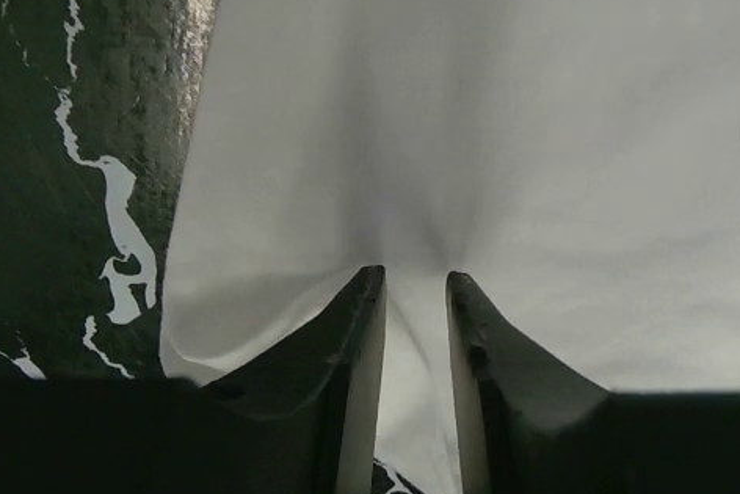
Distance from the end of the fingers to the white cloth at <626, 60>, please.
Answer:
Around 0.071 m
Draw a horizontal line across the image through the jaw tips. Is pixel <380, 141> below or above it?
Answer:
Above
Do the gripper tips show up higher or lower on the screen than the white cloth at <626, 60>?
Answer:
Lower
